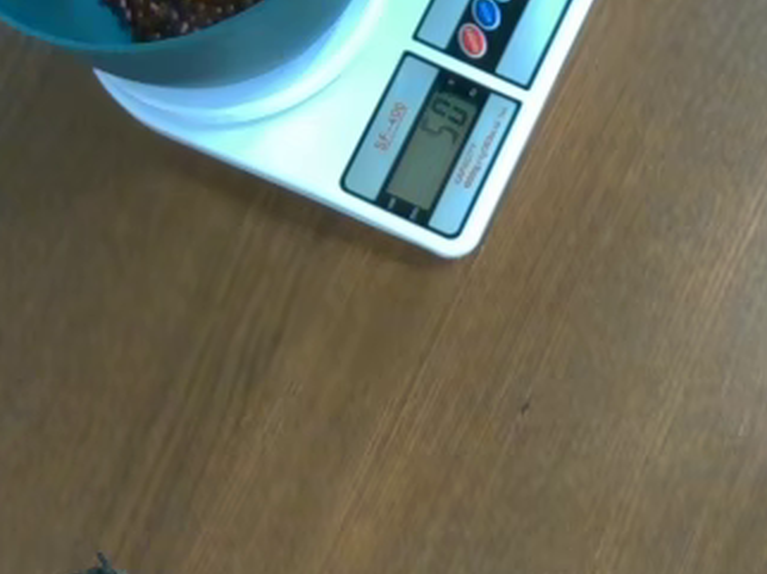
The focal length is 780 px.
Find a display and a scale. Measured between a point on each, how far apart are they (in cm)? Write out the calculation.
Display: pixel (432, 151), depth ≈ 33.0 cm
Scale: pixel (384, 125), depth ≈ 33.0 cm
Gap across the image ≈ 2.3 cm
Depth gap = 33.0 − 33.0 = 0.0 cm
Total distance = √(gap across the image² + depth gap²) = √(2.3² + 0.0²) = 2.3 cm
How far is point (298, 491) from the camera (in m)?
0.329
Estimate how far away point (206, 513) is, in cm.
33.0
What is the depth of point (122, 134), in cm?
36.2
